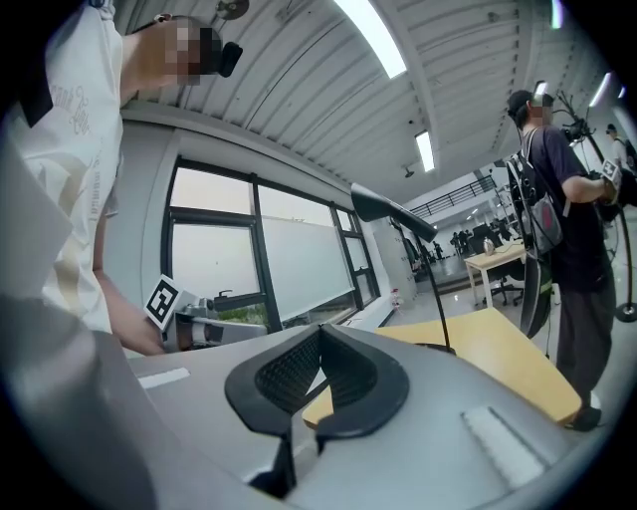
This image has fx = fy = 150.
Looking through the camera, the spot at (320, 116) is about 1.4 metres away.
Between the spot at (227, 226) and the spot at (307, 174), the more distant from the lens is the spot at (307, 174).
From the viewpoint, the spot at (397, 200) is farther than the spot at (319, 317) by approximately 2.0 metres.
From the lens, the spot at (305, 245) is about 2.1 metres away.
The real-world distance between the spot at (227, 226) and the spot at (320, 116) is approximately 1.7 metres.
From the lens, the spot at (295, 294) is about 1.7 metres away.
